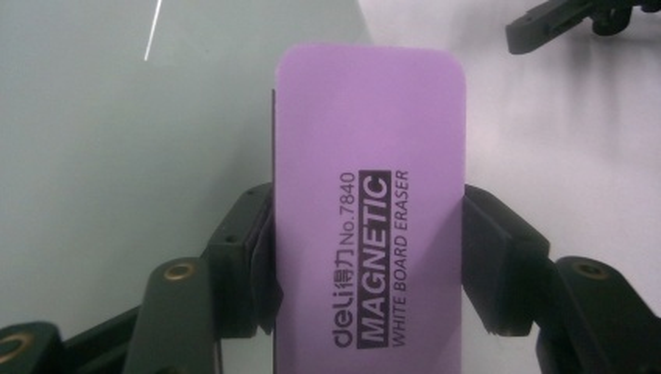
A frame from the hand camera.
[request] Tell me which of pixel (451, 59) and pixel (635, 35) sits nearer to the lens.
[reply] Pixel (451, 59).
[request] Which is nearer to the camera, would you say: pixel (633, 72) or pixel (457, 198)?
[reply] Pixel (457, 198).
[request] Where along the depth axis is pixel (630, 45), counting from the camera? Round it. Don't use digits.
[reply] Twenty-eight centimetres.
[request] Judge whether pixel (362, 225) lies more than 20 centimetres away from the camera. Reply YES or NO.
[reply] NO.
